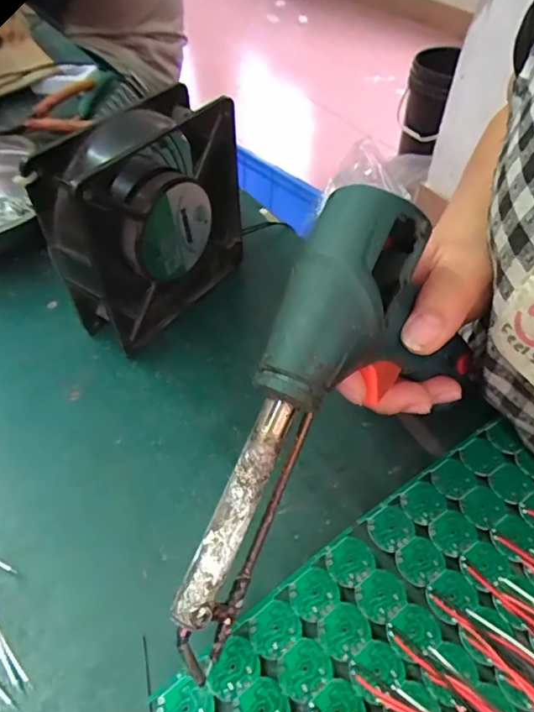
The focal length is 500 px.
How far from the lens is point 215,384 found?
0.987 feet

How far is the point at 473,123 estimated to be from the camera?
155.6 cm

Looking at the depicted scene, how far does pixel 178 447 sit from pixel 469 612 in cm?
15.7

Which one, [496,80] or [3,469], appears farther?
[496,80]

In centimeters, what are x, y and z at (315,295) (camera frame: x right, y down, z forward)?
(1.7, -2.1, 18.0)

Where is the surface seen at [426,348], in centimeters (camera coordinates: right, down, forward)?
(6.5, -0.3, 20.5)

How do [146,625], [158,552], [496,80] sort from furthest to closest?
[496,80]
[158,552]
[146,625]

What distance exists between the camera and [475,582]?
0.219m

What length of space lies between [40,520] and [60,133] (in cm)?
42.1

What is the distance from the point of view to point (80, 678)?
0.201m

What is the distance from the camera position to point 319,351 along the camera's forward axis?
6.85 inches

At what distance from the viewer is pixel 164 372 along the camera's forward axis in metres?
0.304

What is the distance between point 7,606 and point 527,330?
0.244m

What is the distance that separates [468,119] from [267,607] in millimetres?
1696

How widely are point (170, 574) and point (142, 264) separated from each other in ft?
0.530

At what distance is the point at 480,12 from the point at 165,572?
1.573 meters

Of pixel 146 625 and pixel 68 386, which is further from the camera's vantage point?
pixel 68 386

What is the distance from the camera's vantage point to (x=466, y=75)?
1.450 m

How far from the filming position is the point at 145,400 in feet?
0.955

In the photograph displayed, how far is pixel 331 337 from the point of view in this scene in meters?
0.175

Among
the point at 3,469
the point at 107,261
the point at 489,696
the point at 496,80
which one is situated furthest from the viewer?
the point at 496,80

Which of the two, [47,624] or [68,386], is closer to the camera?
[47,624]

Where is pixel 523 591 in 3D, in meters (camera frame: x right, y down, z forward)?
(0.110, 0.101, 0.216)
